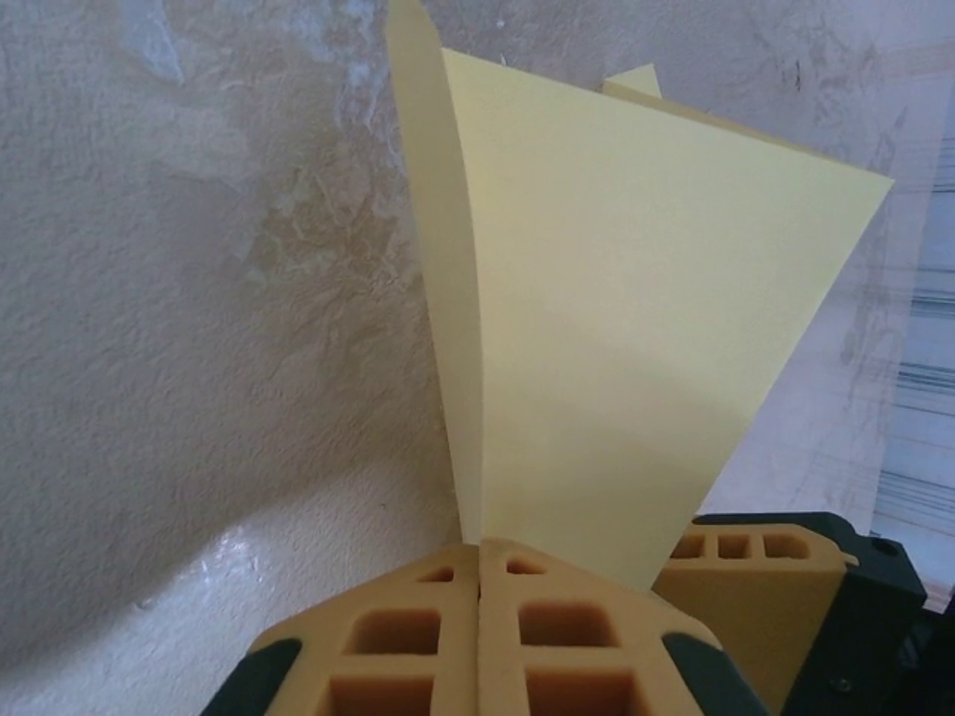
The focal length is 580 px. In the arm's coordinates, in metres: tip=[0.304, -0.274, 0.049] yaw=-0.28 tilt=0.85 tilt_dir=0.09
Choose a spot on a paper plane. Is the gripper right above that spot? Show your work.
Paper plane: pixel (627, 299)
Where the gripper would land: (358, 505)
Error right in the image ≈ 0.053 m
Error up in the image ≈ 0.039 m
Image right, in the arm's axes = (cos(yaw), sin(yaw)) = (cos(-0.28), sin(-0.28)) = (0.961, -0.276)
Image up, in the arm's axes = (-sin(yaw), cos(yaw)) = (0.276, 0.961)
Move = error right × image right + error up × image up = 0.053 × (0.961, -0.276) + 0.039 × (0.276, 0.961) = (0.062, 0.023) m
New position = tip + move = (0.304, -0.274) + (0.062, 0.023) = (0.366, -0.251) m
Length of the move = √(0.062² + 0.023²) = 0.066 m
Lined up (within 0.02 m)? 0.066 ≥ 0.02, so no
